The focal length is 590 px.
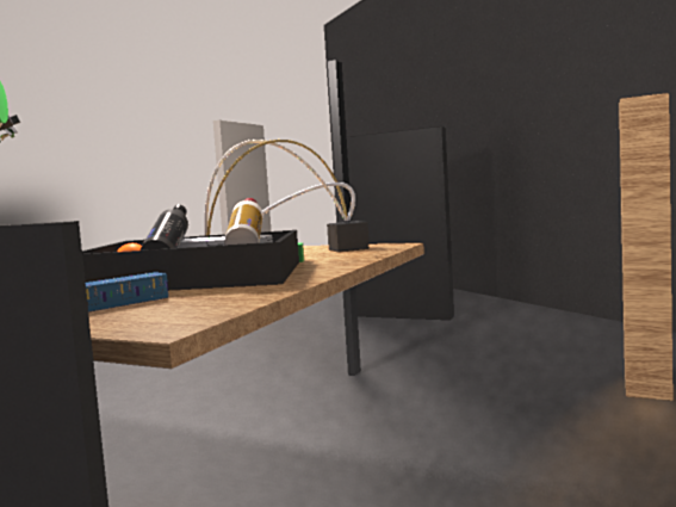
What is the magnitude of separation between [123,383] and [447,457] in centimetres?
158.4

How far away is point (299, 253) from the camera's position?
133.1cm

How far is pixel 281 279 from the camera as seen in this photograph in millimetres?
1033

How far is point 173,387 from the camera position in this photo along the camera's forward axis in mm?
2597

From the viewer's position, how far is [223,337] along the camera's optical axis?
75.4 centimetres

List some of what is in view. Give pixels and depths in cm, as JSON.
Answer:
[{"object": "bottle", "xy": [167, 229], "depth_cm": 108.9}]

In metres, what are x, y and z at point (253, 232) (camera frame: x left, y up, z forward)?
(0.152, 0.038, 1.045)

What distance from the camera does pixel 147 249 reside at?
104.3 cm

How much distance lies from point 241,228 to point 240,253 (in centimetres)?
4.6

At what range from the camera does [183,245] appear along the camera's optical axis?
3.727ft

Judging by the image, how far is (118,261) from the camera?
103.9 centimetres

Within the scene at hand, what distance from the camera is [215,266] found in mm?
1034

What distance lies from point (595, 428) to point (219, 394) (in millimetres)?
1419

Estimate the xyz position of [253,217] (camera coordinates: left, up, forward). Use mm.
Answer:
(159, 67, 1095)
